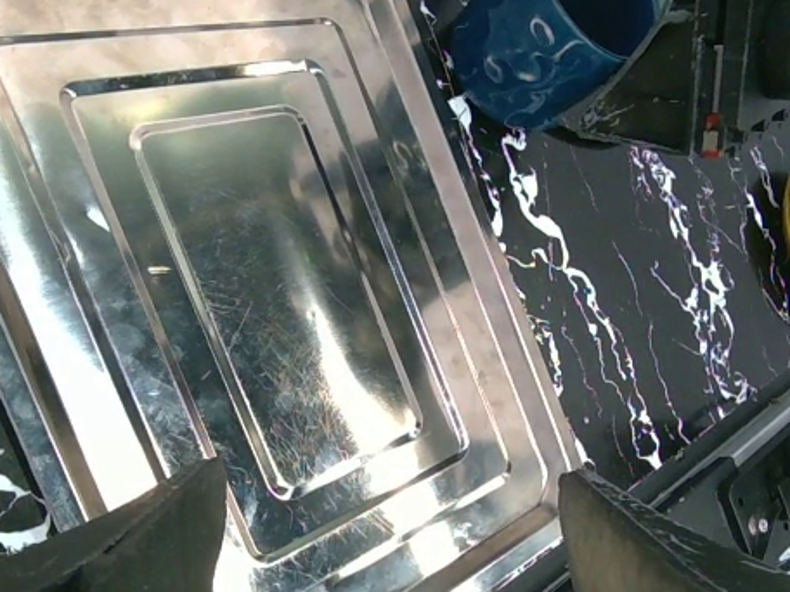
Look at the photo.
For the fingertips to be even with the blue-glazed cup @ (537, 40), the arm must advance 28 centimeters.
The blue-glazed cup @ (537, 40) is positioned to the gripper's right.
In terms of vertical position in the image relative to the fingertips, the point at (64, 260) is further up.
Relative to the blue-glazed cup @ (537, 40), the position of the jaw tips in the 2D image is lower.
